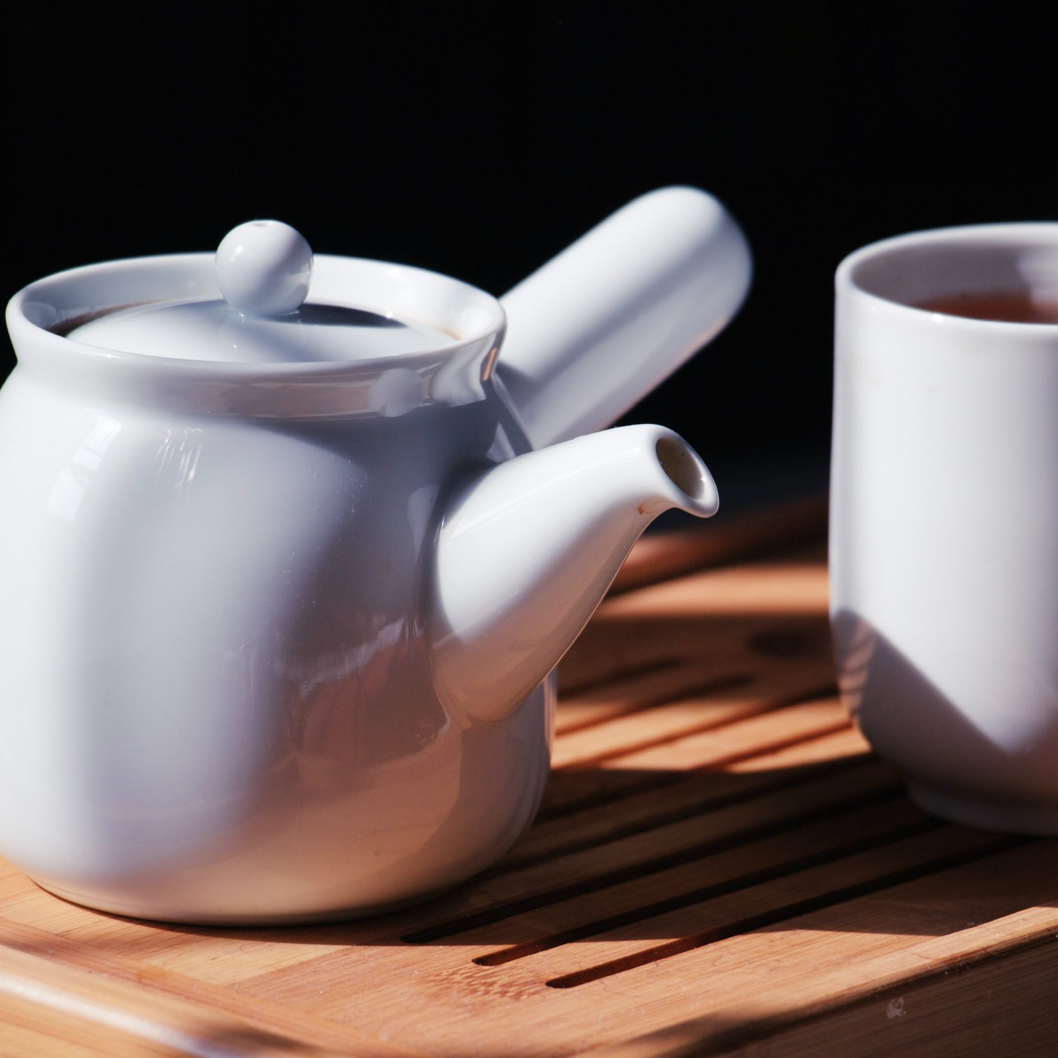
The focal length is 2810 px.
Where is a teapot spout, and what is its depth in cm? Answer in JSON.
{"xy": [547, 556], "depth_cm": 42.4}
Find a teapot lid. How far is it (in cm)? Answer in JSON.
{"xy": [260, 313], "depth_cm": 44.3}
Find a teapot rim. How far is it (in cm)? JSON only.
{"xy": [253, 379], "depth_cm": 41.8}
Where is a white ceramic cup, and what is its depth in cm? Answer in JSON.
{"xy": [1055, 519], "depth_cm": 45.6}
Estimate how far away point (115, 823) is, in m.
0.429
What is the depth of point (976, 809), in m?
0.489
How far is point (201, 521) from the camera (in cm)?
41.9
